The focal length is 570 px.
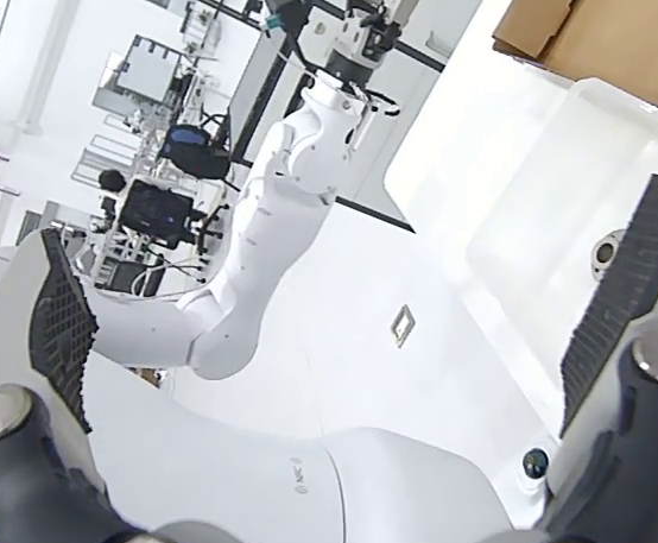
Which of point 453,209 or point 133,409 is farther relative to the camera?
point 453,209

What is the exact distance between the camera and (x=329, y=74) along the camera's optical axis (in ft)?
2.13

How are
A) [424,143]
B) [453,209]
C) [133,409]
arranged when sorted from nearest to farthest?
[133,409]
[453,209]
[424,143]

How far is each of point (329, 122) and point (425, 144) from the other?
1.008 feet

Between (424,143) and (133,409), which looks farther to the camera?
(424,143)

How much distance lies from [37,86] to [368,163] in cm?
570.2

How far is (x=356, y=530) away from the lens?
0.49 m

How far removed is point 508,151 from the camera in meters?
0.69

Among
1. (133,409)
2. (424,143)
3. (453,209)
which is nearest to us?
(133,409)

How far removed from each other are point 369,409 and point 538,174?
188.3 cm

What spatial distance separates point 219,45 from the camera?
489.0cm

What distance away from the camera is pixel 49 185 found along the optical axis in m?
6.06

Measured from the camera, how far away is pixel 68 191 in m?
6.04

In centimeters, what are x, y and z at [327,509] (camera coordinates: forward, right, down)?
(49.6, -0.6, 19.6)

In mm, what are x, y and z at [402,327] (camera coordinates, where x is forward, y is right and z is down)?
(2190, 249, 217)

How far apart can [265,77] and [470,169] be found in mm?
473

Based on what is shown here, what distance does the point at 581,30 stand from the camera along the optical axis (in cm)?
62.0

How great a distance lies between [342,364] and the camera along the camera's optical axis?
2.60 metres

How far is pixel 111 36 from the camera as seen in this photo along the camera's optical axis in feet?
17.98

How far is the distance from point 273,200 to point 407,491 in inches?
14.00

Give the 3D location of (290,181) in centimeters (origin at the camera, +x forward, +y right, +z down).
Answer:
(68.7, -5.6, -10.7)

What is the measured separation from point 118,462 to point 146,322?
300mm
